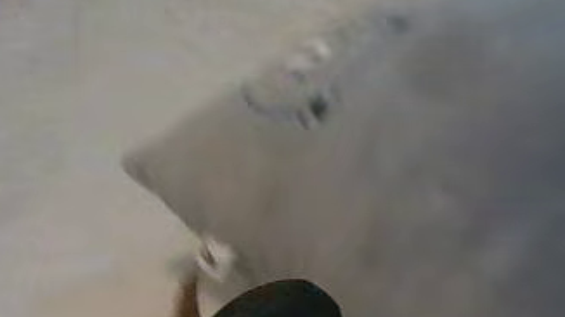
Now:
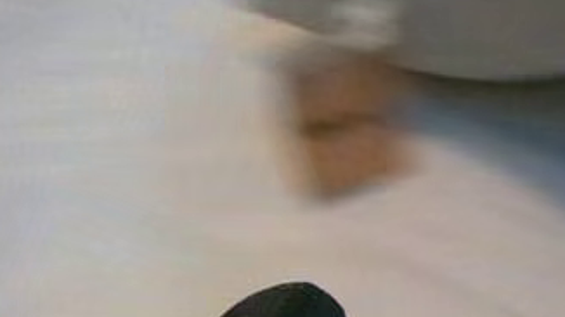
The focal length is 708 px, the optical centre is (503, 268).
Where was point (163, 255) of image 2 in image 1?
out of view
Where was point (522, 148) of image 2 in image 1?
out of view
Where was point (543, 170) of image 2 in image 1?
out of view
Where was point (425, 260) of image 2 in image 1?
out of view
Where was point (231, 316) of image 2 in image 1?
on the gripper
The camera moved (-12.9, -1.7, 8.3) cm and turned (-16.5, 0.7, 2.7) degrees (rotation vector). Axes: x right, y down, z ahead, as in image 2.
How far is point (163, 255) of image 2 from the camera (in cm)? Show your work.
Match in image 1: out of view, so can't triangulate
Depth ≈ 26.6 cm
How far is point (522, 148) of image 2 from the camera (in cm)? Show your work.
Match in image 1: out of view, so can't triangulate
Depth ≈ 27.4 cm
